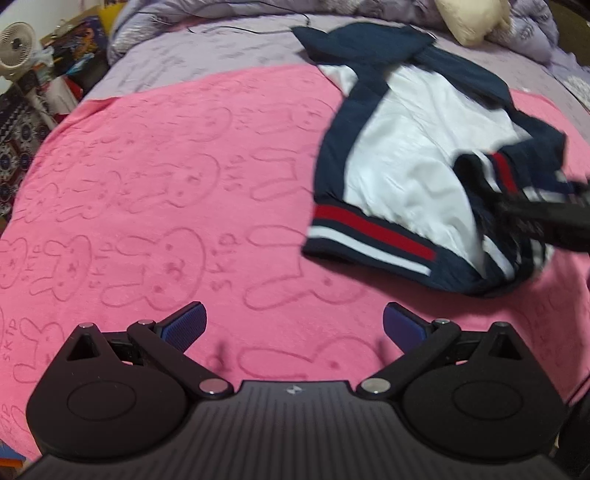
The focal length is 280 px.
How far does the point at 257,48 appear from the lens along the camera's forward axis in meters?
0.51

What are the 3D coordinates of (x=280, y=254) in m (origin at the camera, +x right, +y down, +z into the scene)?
(-0.014, 0.011, 0.220)

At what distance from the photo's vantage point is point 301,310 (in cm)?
19.4

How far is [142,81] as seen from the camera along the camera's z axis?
0.46 m

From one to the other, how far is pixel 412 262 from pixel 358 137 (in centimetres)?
14.0

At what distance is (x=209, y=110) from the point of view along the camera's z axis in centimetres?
35.3

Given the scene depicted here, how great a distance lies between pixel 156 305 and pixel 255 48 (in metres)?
0.57

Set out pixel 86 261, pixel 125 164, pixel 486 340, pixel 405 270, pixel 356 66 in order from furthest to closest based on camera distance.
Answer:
pixel 356 66
pixel 125 164
pixel 86 261
pixel 405 270
pixel 486 340

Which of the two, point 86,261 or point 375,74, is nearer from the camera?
point 86,261

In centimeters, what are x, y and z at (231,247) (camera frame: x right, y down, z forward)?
(-5.5, 0.5, 22.6)

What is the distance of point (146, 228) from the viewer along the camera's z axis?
240 mm

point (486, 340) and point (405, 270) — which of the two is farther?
point (405, 270)

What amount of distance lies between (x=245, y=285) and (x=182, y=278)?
0.05m

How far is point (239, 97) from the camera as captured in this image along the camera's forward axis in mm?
369

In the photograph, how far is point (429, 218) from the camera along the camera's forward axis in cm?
20.7

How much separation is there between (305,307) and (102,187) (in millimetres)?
285

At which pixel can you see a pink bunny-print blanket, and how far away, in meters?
[155, 192], 0.265 meters

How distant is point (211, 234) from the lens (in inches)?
9.18
